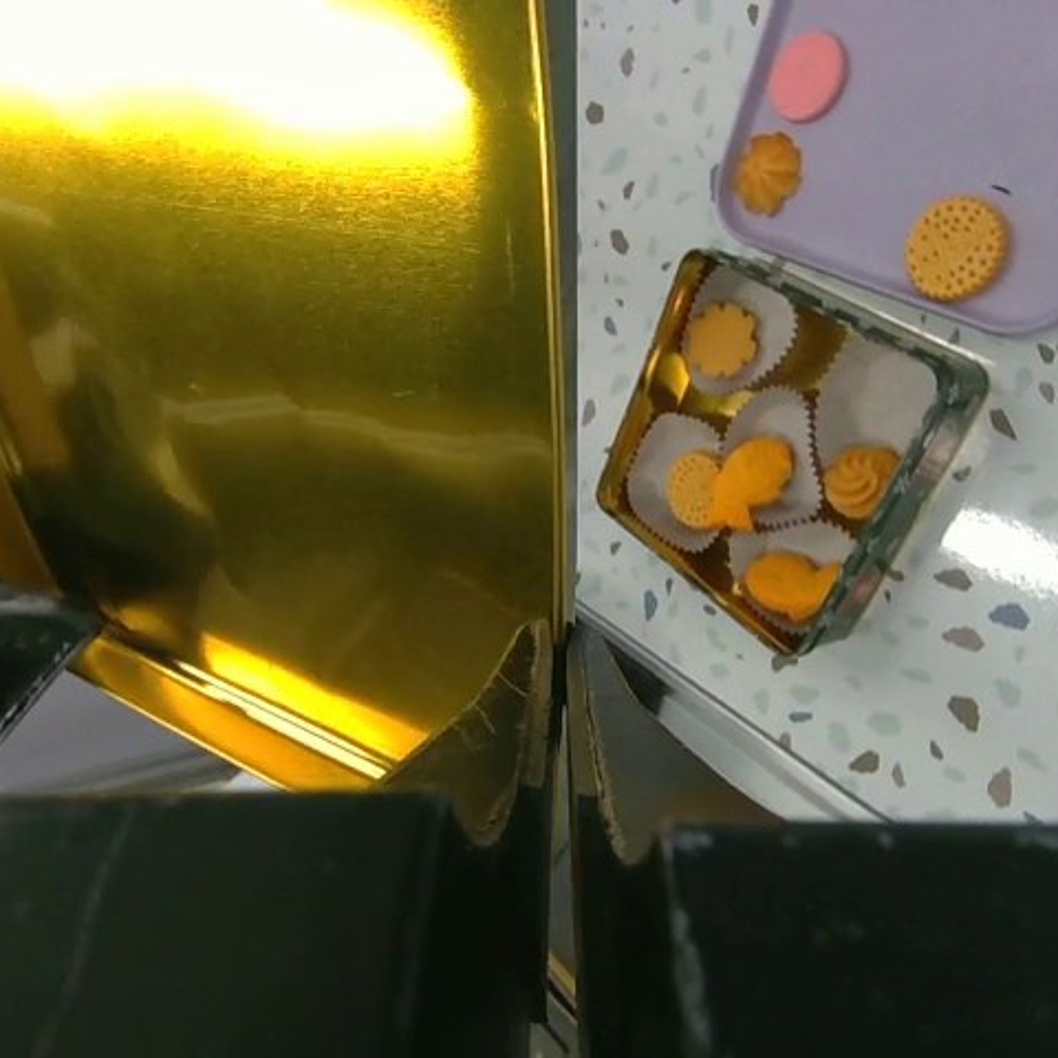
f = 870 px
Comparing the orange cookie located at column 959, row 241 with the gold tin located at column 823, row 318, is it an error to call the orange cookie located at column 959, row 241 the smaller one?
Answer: No.
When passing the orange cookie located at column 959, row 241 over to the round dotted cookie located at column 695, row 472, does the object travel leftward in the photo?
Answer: Yes.
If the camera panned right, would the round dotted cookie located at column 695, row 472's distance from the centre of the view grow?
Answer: No.
